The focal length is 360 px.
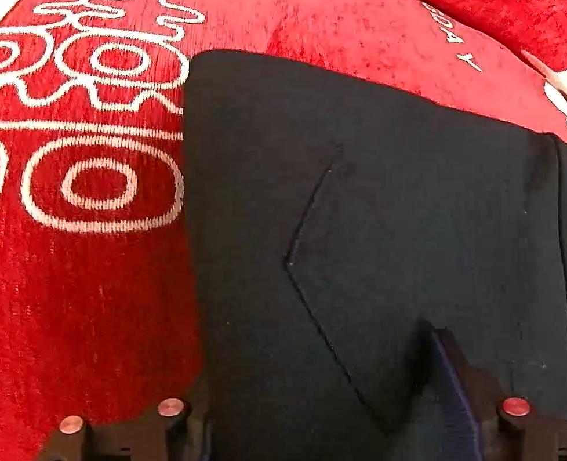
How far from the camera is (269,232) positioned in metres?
0.12

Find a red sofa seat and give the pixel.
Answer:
[23, 283]

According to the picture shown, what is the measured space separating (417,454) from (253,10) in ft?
0.95

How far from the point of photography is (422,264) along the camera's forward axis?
12.7 centimetres

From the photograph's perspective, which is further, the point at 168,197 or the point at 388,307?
the point at 168,197

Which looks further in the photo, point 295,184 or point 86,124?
point 86,124

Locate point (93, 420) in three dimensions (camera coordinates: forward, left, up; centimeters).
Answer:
(11.3, 7.9, -7.2)

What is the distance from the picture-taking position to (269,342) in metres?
0.10

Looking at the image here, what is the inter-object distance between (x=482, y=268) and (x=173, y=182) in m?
0.14

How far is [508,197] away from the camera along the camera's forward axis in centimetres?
14.6

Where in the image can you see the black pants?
[401,254]

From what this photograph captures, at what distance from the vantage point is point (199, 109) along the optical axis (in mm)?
125

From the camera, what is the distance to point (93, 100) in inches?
5.92

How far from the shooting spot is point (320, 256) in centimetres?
11.6

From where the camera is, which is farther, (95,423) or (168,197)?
(168,197)

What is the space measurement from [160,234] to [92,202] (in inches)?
1.34

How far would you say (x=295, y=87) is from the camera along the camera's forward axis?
0.14 m

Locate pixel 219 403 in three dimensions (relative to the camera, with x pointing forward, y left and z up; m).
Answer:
(0.090, 0.019, -0.047)

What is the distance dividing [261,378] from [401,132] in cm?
11.2
